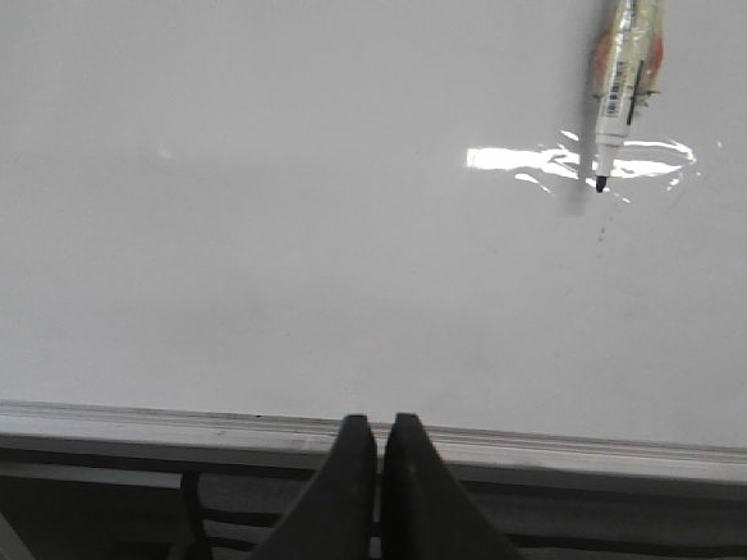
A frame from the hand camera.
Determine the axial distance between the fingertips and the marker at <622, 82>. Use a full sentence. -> To be level with the marker at <622, 82>, the gripper must still advance 7 in.
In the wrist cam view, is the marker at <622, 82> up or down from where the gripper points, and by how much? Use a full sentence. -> To line the gripper up with the marker at <622, 82> in its own frame, it must move 2 in up.
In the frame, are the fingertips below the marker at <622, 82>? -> Yes.
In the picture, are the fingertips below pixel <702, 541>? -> No.
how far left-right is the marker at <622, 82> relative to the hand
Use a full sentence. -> In the left-right direction, the marker at <622, 82> is displaced from the claw by 4 in to the right.
